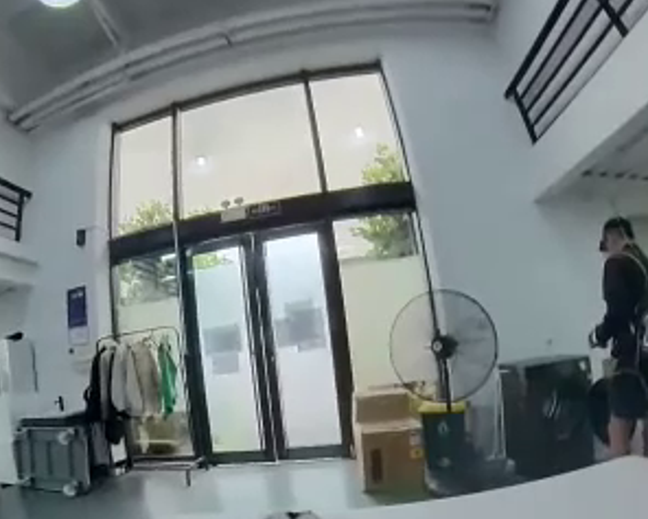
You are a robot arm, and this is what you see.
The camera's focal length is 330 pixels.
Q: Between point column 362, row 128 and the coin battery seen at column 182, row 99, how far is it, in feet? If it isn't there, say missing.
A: missing
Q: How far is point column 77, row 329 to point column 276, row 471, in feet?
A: 9.1
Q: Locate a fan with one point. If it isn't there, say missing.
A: column 443, row 349
